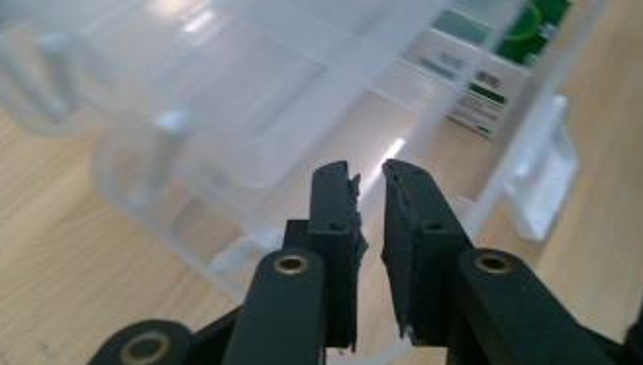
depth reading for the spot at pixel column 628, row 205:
309 mm.
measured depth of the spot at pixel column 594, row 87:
366 mm.
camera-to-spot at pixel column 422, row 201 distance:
86 mm.
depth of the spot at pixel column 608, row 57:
383 mm.
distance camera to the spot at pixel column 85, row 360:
267 mm.
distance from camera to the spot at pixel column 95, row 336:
274 mm.
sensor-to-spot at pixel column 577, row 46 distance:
261 mm.
